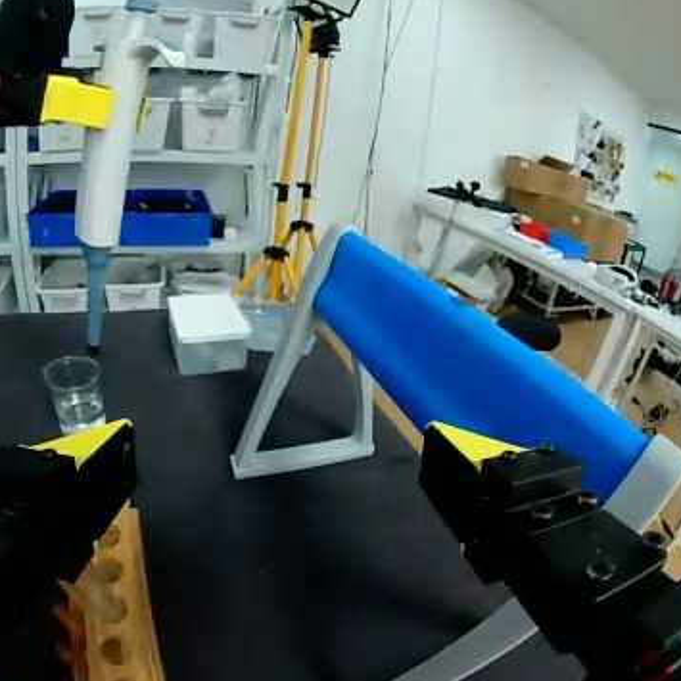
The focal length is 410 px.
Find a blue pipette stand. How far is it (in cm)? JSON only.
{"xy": [467, 365], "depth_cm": 18.1}
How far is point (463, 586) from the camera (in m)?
0.27
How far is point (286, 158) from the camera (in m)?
1.71
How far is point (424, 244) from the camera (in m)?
2.85
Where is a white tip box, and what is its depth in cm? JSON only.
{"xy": [211, 332], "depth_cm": 55.4}
